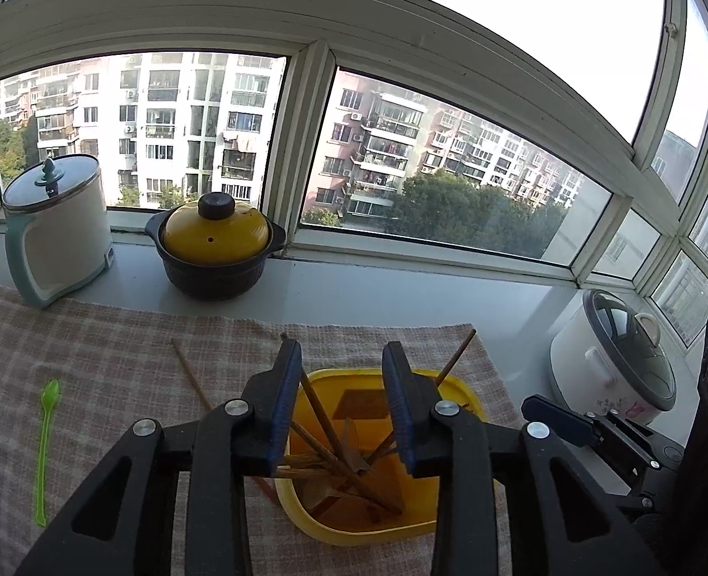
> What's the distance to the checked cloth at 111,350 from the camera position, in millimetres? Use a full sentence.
Measured from the camera, the checked cloth at 111,350 is 277 mm away.
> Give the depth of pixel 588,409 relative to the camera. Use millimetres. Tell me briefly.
The camera is separated from pixel 588,409 by 335 mm.
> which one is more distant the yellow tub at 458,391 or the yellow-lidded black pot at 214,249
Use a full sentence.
Of the yellow tub at 458,391 and the yellow-lidded black pot at 214,249, the camera is farther from the yellow-lidded black pot.
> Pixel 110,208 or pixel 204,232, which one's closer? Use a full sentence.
When pixel 204,232 and pixel 110,208 are compared by distance to the camera, the closer is pixel 204,232.
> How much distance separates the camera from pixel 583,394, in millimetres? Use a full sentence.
The distance from the camera to pixel 583,394 comes out to 346 mm.
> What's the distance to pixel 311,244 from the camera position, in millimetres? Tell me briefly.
Looking through the camera, pixel 311,244 is about 529 mm away.
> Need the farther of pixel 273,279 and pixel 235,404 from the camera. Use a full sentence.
Seen from the camera, of pixel 273,279 and pixel 235,404 the further one is pixel 273,279.
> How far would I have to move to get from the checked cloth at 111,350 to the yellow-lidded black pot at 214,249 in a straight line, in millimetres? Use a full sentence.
distance from the checked cloth at 111,350 to the yellow-lidded black pot at 214,249 is roughly 180 mm
